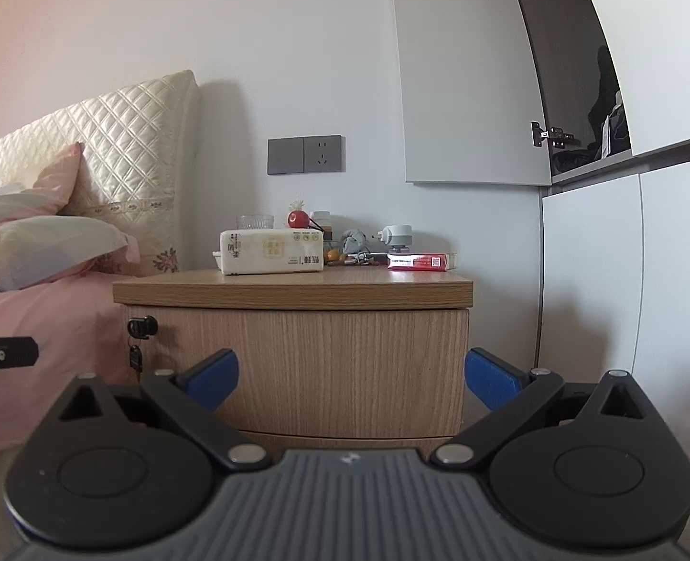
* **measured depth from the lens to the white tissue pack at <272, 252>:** 455 mm
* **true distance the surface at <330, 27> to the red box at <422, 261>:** 692 mm
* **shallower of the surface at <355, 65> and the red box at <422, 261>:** the red box at <422, 261>
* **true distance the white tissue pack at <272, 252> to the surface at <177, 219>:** 399 mm
